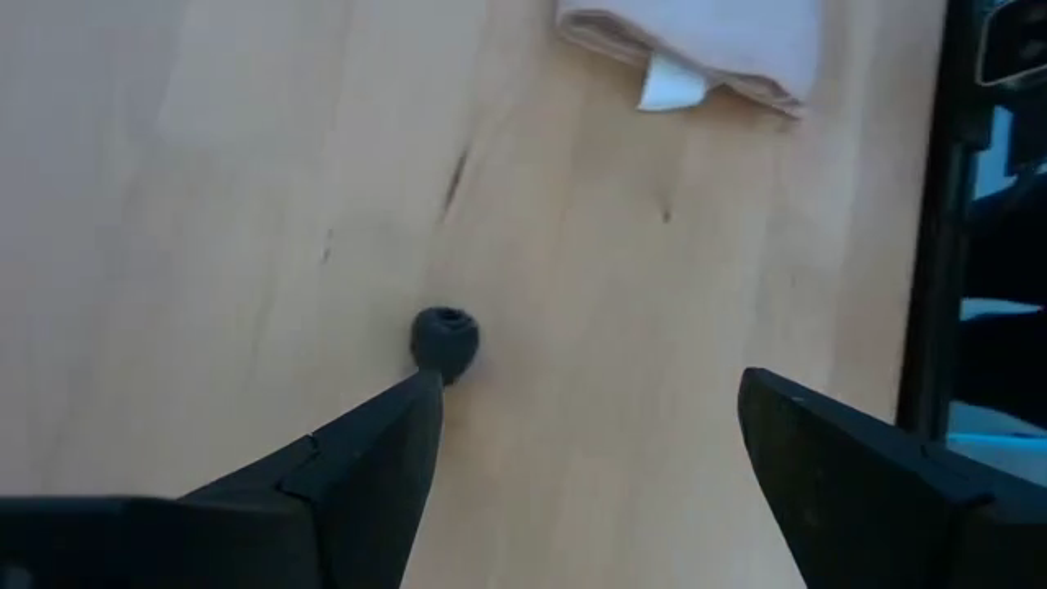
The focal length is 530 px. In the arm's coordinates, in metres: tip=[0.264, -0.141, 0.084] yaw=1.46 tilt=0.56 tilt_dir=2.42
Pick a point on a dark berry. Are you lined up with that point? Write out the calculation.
Dark berry: pixel (442, 337)
Where the gripper would land: (472, 374)
Error right in the picture ≈ -0.014 m
Error up in the picture ≈ 0.014 m
Picture right, in the arm's axes = (cos(yaw), sin(yaw)) = (cos(1.46), sin(1.46)) = (0.111, 0.994)
Picture up, in the arm's axes = (-sin(yaw), cos(yaw)) = (-0.994, 0.111)
Move = error right × picture right + error up × picture up = -0.014 × (0.111, 0.994) + 0.014 × (-0.994, 0.111) = (-0.015, -0.012) m
Goal = tip + move = (0.264, -0.141) + (-0.015, -0.012) = (0.249, -0.153) m
Length of the move = √((-0.015)² + (-0.012)²) = 0.019 m
Lined up (within 0.02 m)? 0.019 < 0.02, so yes
